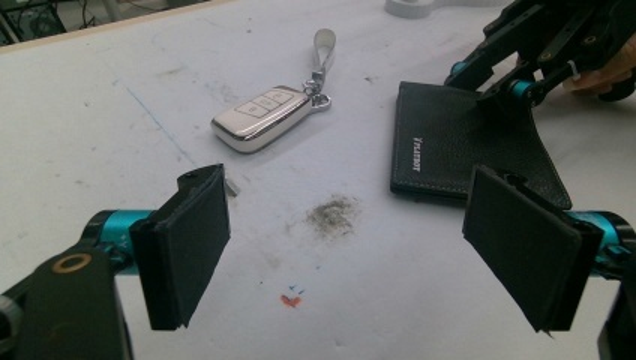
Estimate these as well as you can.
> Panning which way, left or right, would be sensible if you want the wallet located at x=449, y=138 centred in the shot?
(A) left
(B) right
(B)
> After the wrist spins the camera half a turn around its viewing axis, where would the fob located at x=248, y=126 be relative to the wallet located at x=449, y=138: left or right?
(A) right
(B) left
(A)
